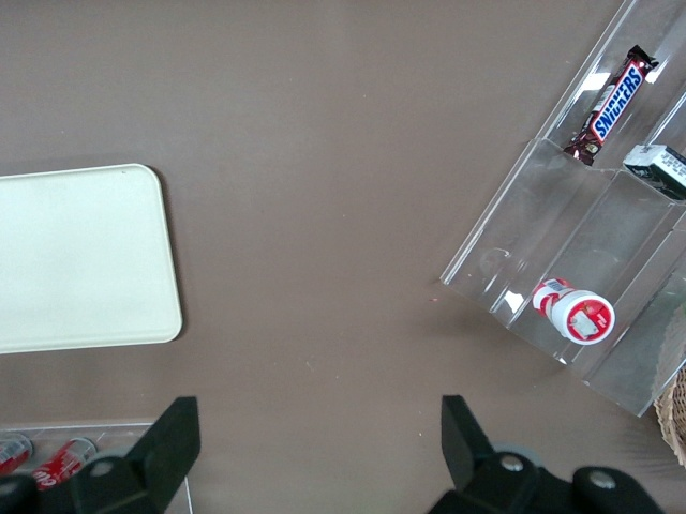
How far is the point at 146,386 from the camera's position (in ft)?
2.135

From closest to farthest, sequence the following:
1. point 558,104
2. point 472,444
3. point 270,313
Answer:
point 472,444, point 558,104, point 270,313

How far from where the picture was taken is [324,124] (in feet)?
1.862

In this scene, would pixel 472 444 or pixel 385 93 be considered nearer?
pixel 472 444

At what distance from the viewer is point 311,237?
0.596m

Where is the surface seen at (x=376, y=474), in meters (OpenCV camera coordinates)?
(0.042, 0.338, 0.653)

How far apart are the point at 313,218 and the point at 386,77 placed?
0.209m

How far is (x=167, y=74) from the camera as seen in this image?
570 millimetres

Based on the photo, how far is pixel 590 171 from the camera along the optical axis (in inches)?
21.60

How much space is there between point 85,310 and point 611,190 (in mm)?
749

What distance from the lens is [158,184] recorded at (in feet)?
1.937

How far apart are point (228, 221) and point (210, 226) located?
28 mm

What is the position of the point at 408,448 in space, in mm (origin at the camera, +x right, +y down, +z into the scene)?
(89, 293, 642)

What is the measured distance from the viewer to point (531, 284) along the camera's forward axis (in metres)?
0.579

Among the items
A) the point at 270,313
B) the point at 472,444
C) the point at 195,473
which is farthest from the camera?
the point at 195,473

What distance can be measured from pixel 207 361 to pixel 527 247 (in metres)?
0.488

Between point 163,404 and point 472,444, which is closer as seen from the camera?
point 472,444

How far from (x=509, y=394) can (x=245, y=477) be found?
1.387ft

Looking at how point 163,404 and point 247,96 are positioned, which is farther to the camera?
point 163,404

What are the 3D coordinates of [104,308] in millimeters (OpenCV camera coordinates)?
(-359, 81, 627)

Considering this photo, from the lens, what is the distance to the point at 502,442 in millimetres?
639

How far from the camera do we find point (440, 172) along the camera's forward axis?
0.571m

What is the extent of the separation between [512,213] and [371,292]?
22.0cm
